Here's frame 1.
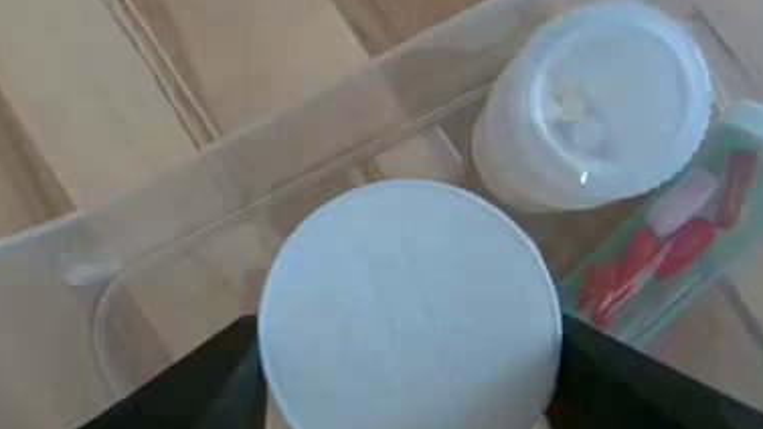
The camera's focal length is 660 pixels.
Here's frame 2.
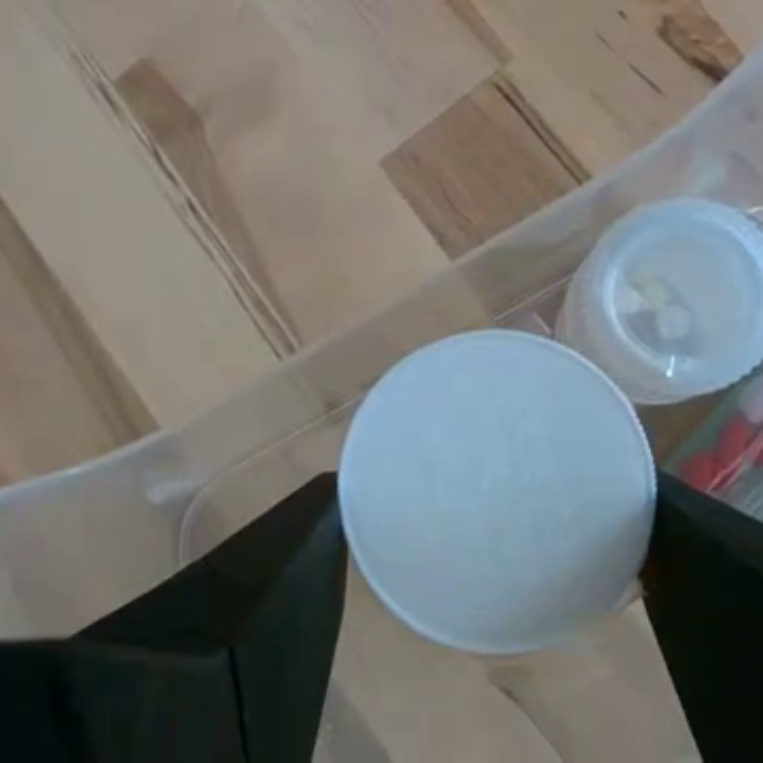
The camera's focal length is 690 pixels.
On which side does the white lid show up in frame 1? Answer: right
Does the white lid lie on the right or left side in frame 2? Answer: right
